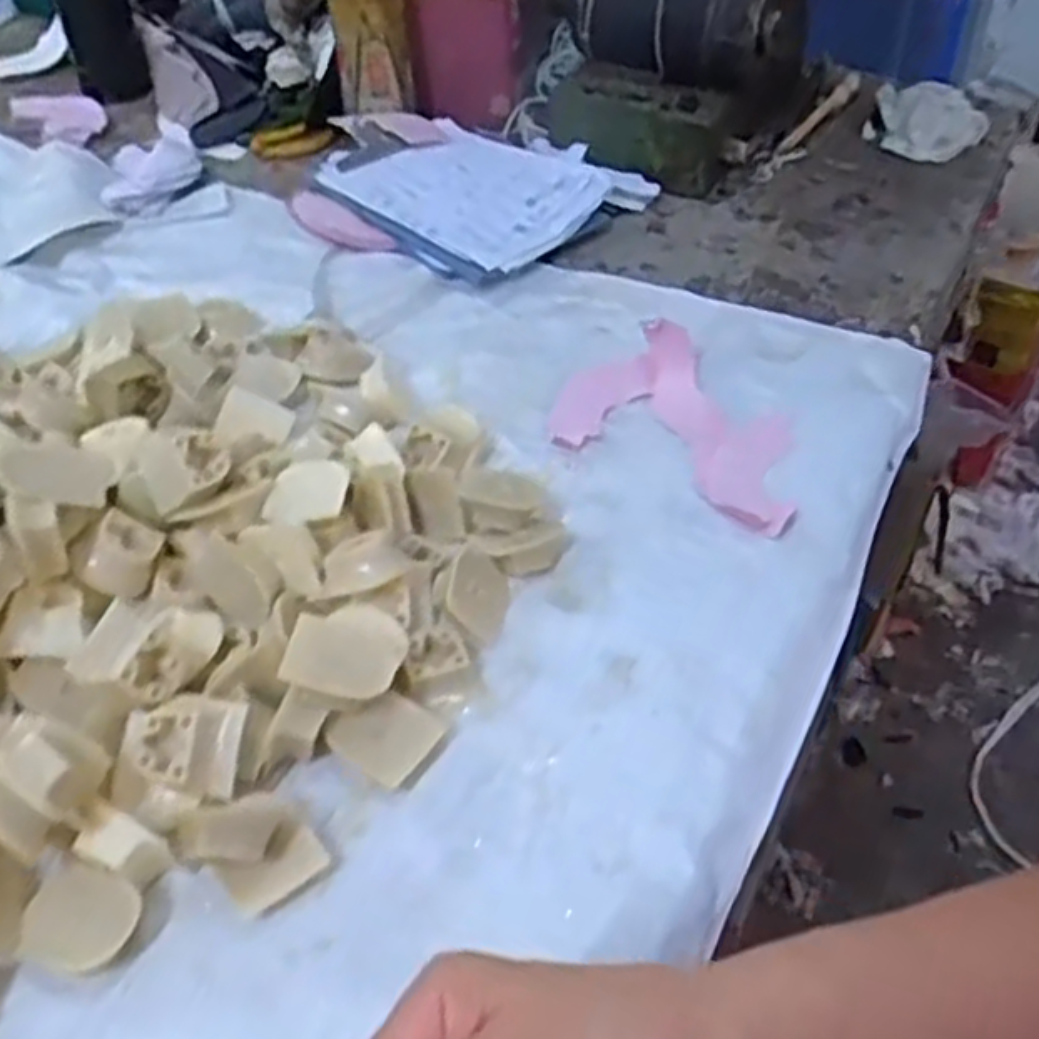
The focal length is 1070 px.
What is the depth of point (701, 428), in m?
0.67
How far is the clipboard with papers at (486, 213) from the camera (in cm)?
88.8
